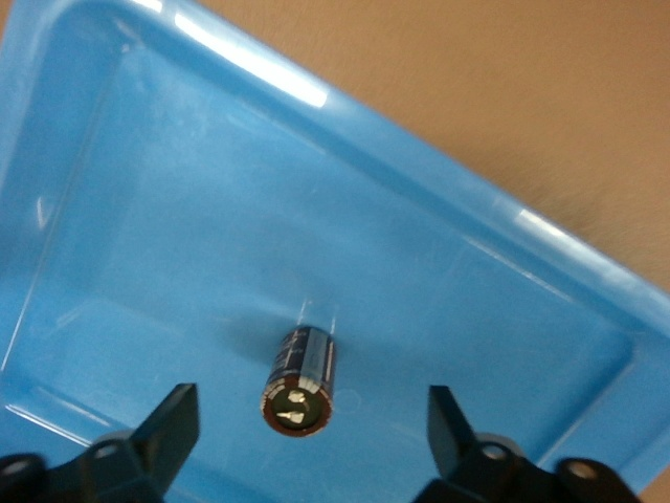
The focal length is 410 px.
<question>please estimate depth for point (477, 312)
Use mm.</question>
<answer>204</answer>
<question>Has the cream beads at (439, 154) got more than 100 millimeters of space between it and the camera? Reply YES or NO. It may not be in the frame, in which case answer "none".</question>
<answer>none</answer>
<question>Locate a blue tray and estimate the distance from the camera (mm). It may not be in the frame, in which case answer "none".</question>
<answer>(188, 210), 194 millimeters</answer>
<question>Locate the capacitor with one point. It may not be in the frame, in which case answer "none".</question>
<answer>(302, 379)</answer>
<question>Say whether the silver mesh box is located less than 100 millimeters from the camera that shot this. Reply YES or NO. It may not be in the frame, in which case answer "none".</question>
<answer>none</answer>
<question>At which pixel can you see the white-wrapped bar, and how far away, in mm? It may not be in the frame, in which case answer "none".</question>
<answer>none</answer>
